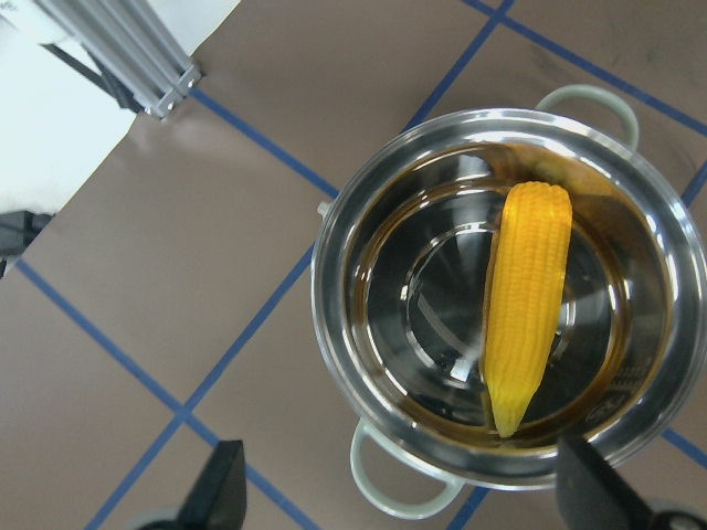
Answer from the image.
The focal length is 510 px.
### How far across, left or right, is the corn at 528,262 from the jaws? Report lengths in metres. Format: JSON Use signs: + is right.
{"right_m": 0.107}

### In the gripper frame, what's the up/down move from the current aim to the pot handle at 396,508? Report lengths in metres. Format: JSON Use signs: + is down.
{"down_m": 0.103}

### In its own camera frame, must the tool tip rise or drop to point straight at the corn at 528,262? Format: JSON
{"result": "up"}

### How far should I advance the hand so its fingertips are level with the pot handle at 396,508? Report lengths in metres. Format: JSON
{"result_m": 0.137}

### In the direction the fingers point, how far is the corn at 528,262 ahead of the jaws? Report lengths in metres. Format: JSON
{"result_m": 0.199}

